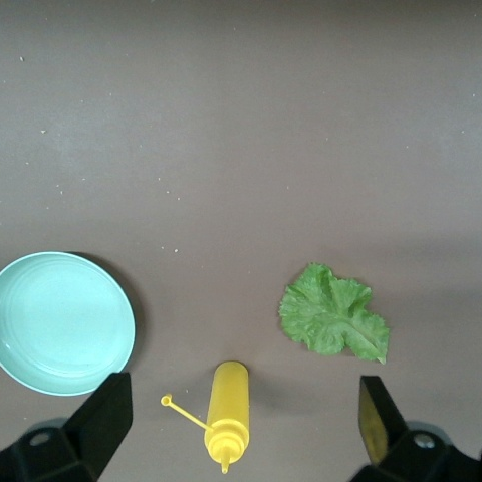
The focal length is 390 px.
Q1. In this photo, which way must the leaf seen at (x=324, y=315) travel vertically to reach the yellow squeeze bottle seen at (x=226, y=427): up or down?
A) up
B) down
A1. B) down

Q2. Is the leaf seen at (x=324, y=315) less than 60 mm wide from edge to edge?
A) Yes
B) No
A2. B) No

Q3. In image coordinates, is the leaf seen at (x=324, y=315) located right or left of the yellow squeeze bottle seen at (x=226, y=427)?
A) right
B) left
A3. A) right

